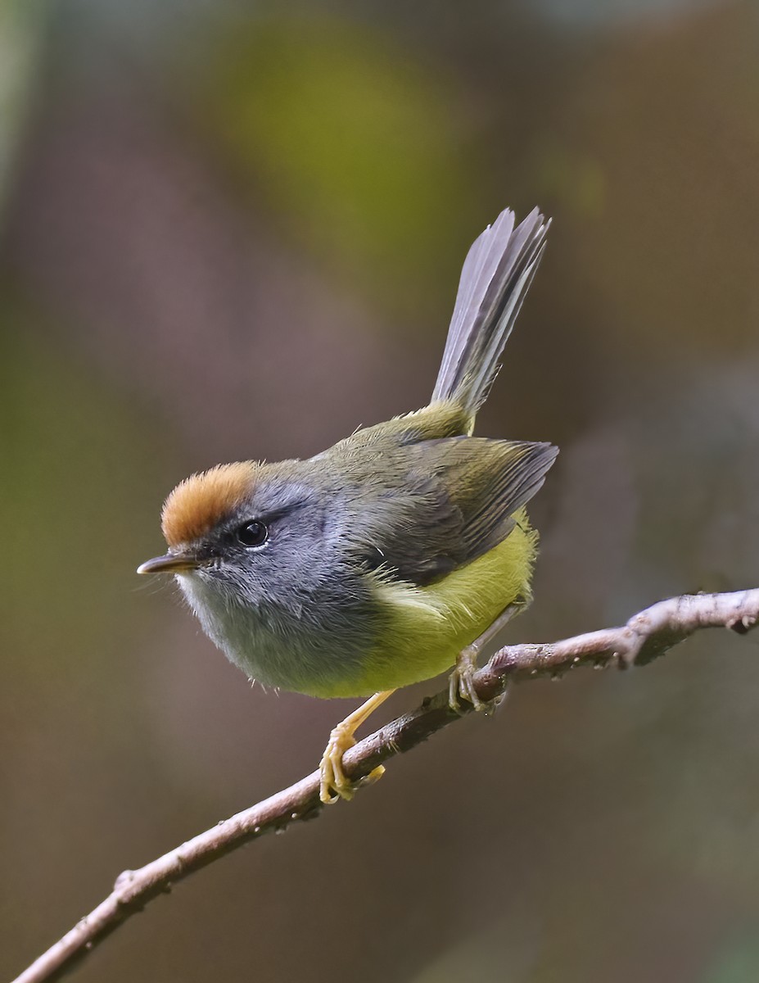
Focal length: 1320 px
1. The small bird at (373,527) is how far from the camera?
23.1 centimetres
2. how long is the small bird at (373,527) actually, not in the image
9.4 centimetres
